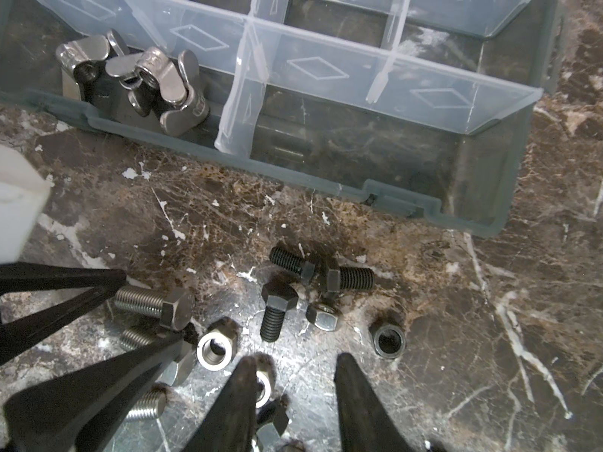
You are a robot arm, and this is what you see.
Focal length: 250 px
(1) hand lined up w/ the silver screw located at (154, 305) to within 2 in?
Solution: no
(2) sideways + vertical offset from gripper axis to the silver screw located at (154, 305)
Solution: left 3.7 in; down 1.2 in
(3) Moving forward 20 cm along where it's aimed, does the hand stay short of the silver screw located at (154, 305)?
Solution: no
